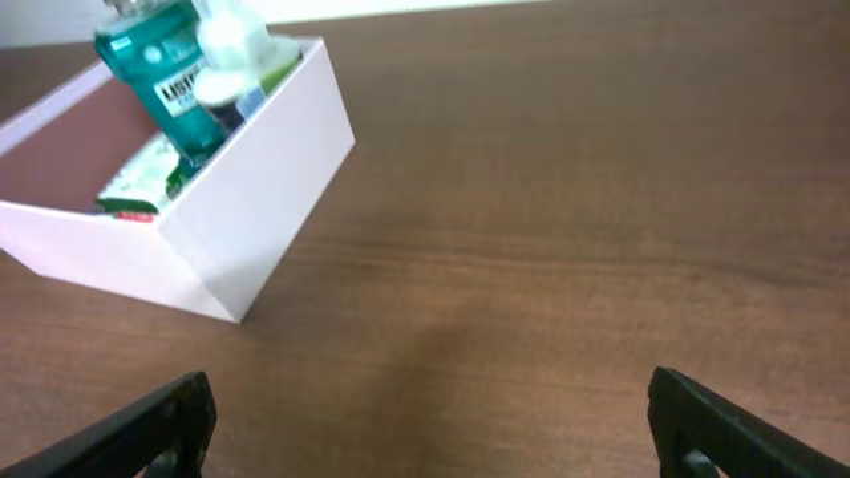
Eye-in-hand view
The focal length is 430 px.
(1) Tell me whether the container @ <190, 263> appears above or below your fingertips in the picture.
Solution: above
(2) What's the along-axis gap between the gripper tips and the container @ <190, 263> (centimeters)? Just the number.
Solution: 12.8
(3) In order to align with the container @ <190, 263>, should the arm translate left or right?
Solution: left
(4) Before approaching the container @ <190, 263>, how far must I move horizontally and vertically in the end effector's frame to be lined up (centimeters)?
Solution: left 12.3 and down 3.6
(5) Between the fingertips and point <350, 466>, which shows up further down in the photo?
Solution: point <350, 466>
